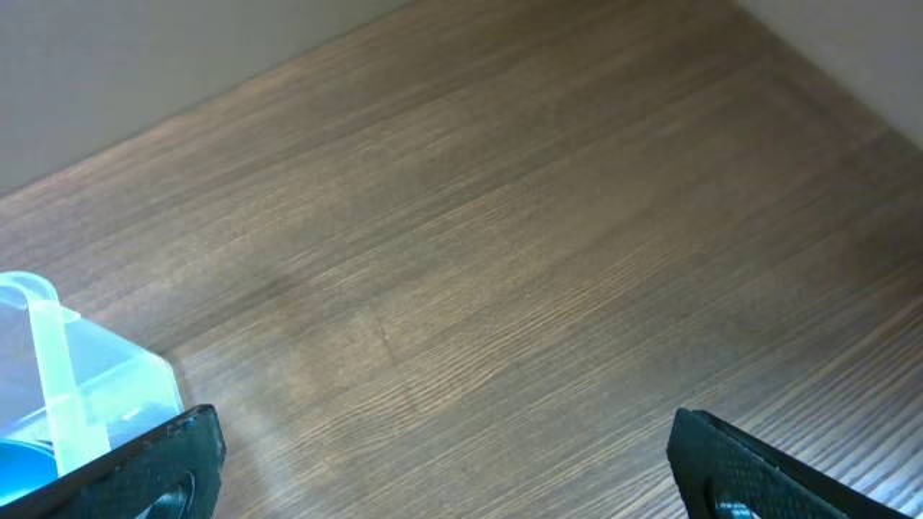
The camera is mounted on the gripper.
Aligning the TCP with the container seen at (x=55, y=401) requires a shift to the left.
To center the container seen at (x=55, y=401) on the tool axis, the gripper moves 0.20 m left and 0.09 m down.
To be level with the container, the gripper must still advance 0.10 m.
